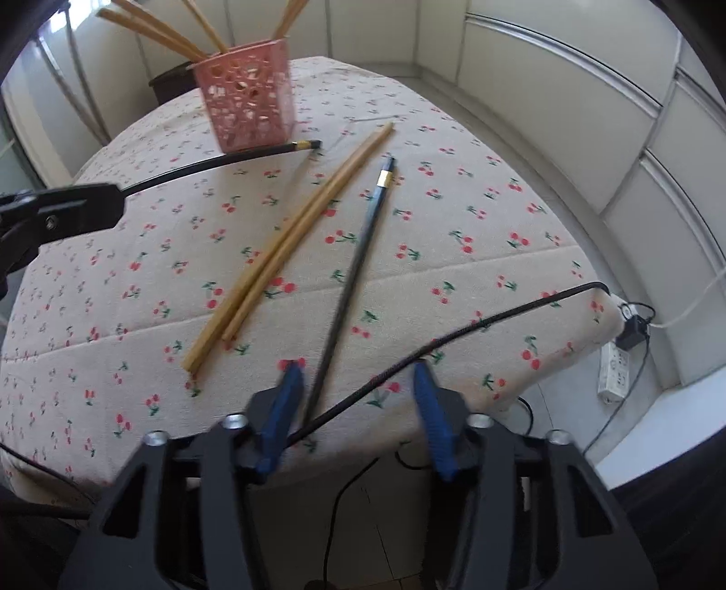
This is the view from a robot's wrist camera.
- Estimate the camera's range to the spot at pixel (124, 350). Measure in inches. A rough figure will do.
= 5
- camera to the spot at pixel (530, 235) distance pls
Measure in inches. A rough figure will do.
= 6
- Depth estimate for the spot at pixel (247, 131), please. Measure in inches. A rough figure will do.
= 8
